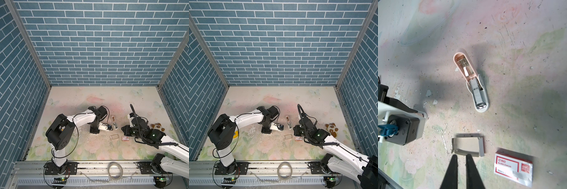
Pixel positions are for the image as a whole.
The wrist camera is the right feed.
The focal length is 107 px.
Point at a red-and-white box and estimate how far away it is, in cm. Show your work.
Position in the image: (513, 168)
Edges: (510, 179), (517, 157)
Span in the image = sqrt((517 - 510)^2 + (179 - 157)^2) = 23 px
Actual span ≈ 3.3 cm
Distance from the camera = focal length * actual span / span in the image = 107 * 3.3 / 23 = 15.4 cm
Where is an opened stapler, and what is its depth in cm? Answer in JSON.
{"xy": [469, 76], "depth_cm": 20.3}
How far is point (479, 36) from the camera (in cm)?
23.1
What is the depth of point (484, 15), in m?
0.233
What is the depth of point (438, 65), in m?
0.283
